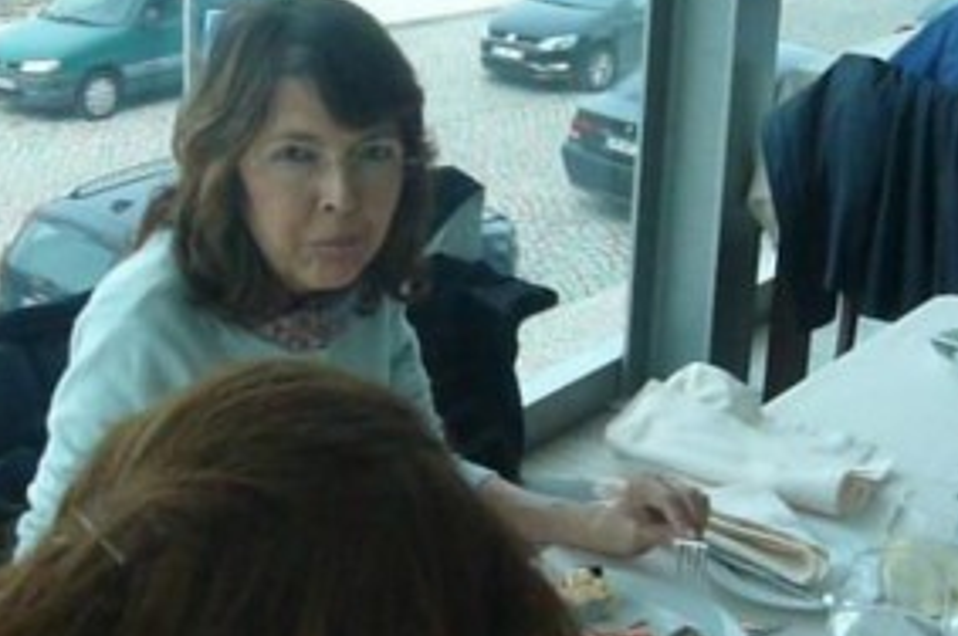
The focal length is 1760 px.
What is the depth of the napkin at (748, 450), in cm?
180.0
